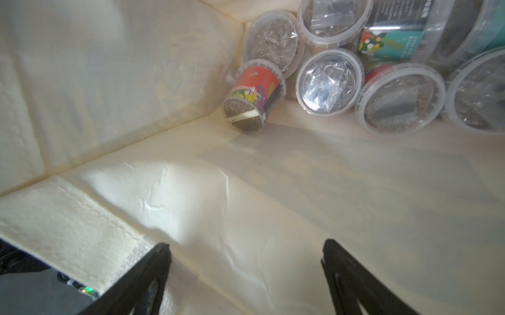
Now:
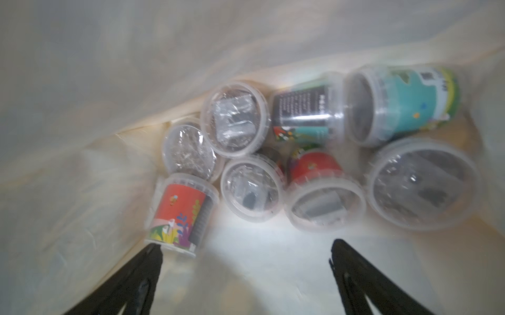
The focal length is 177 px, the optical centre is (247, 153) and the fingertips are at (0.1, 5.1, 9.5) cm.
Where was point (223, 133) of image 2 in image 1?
[320, 19]
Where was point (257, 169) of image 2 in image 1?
[340, 63]
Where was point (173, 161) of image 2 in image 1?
[253, 50]
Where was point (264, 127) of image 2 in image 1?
[364, 20]
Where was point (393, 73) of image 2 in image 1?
out of view
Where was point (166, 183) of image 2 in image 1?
[246, 64]
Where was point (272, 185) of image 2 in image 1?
[349, 83]
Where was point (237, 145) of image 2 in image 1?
[329, 34]
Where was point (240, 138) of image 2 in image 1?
[335, 27]
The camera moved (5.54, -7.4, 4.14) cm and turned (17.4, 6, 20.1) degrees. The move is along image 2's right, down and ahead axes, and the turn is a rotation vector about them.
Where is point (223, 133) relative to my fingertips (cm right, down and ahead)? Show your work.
In image 1: (320, 19)
Lens distortion: small, but non-square pixels can throw off triangulation
Depth by eye ~ 19.0 cm
Right of the camera ~ -2.5 cm
Down from the camera ~ -1.9 cm
From the fingertips = (right, down, depth) - fingertips = (-2.5, -1.9, 19.0) - (0.1, 5.1, 9.5) = (-2.6, -7.0, 9.5) cm
Between the fingers? no
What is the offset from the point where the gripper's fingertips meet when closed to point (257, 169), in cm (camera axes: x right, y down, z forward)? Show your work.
In image 1: (340, 63)
Lens distortion: small
Corrected for the turn = (340, 63) rotated by (-17.4, -6, -20.1) degrees = (287, 106)
Shift in y = 106 - 169 = -63 px
Pixels from centre = 106 - 153 = -47 px
Depth = (focal length * move down - pixels from centre * move ahead) / shift = (177 * (-7.4) - (-47) * 4.14) / (-63) = (-1309.8 - (-194.58)) / (-63) = -1115.22 / (-63) = 17.7 cm
Right of the camera = (x - centre x) * depth / focal length = (257 - 247) * 17.7 / 177 = 1.0 cm
Down from the camera = (y - centre y) * depth / focal length = (169 - 153) * 17.7 / 177 = 1.6 cm
From the fingertips = (right, down, depth) - fingertips = (1.0, 1.6, 17.7) - (0.1, 5.1, 9.5) = (0.9, -3.5, 8.2) cm
Between the fingers? no
